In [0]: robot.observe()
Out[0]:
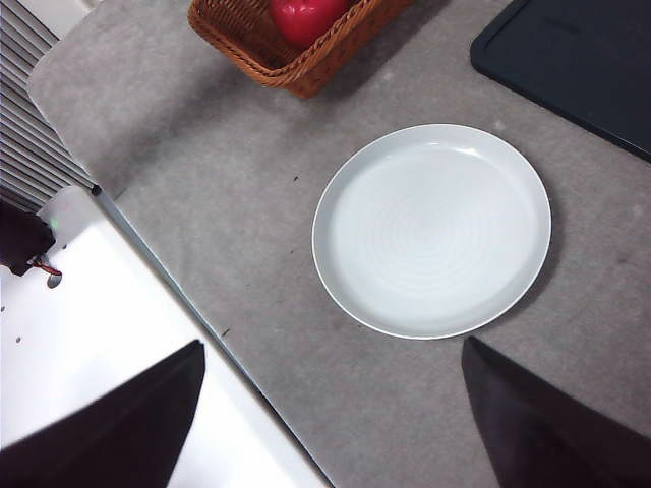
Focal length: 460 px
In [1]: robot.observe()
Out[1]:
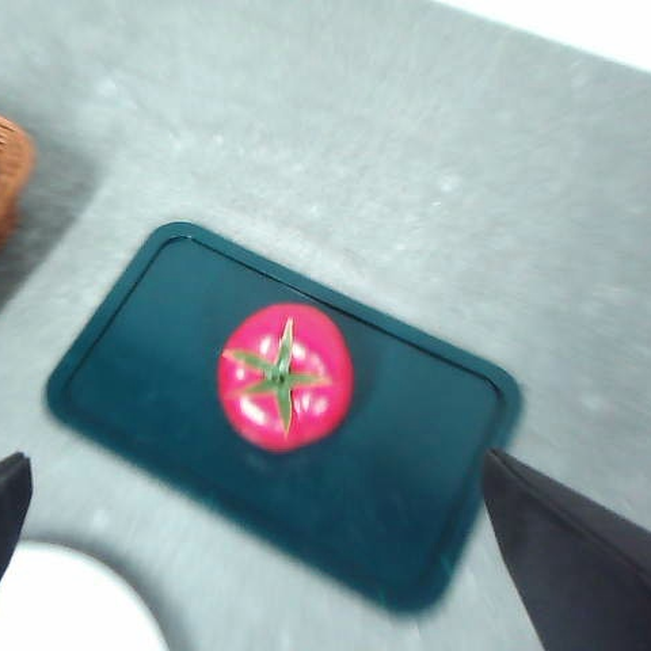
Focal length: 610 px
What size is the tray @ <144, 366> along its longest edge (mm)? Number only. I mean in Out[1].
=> 263
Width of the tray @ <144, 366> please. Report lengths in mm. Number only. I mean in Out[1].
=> 154
